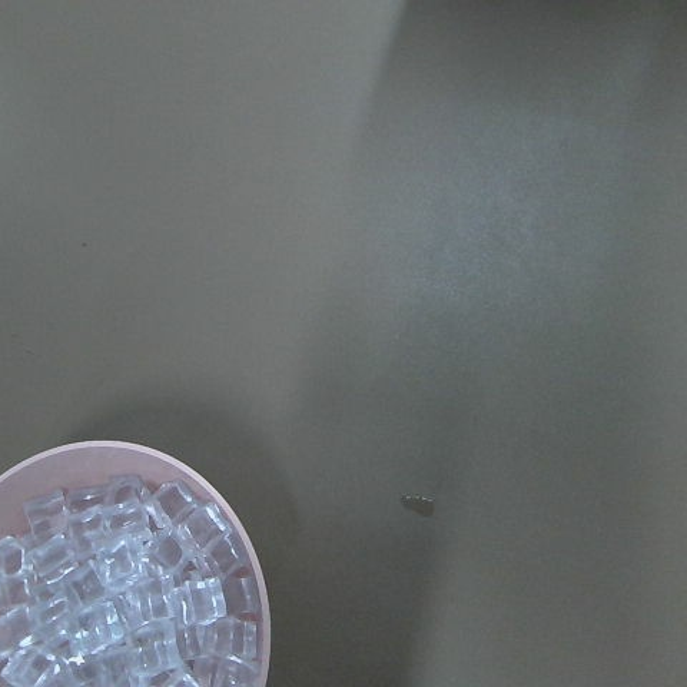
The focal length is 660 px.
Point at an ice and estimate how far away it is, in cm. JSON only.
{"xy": [47, 514], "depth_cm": 40.8}
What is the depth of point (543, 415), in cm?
43.0
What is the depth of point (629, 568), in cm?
39.5
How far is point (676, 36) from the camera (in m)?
0.499
